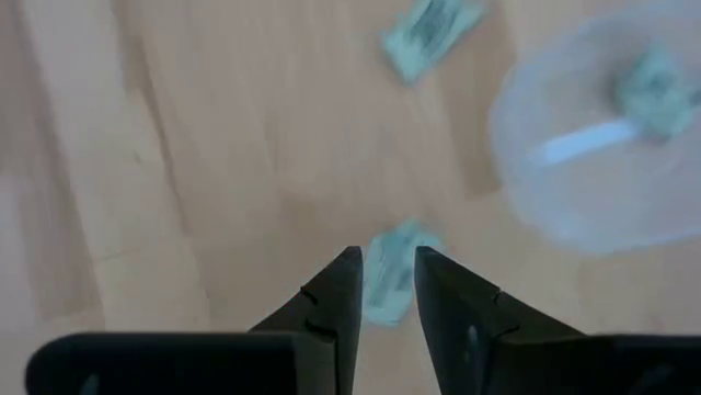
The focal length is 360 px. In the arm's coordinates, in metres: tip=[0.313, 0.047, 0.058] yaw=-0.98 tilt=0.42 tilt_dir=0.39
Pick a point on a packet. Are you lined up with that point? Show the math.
Packet: at (395, 279)
Spot straight below the gripper: (363, 245)
Error right in the image ≈ 0.015 m
Error up in the image ≈ -0.016 m
Image right, in the arm's axes = (cos(yaw), sin(yaw)) = (cos(-0.98), sin(-0.98)) = (0.557, -0.830)
Image up, in the arm's axes = (-sin(yaw), cos(yaw)) = (0.830, 0.557)
Move = error right × image right + error up × image up = 0.015 × (0.557, -0.830) + (-0.016) × (0.830, 0.557) = (-0.005, -0.021) m
Goal = tip + move = (0.313, 0.047) + (-0.005, -0.021) = (0.308, 0.026) m
Distance to move = √((-0.005)² + (-0.021)²) = 0.022 m
Lined up (within 0.02 m)? 0.022 ≥ 0.02, so no
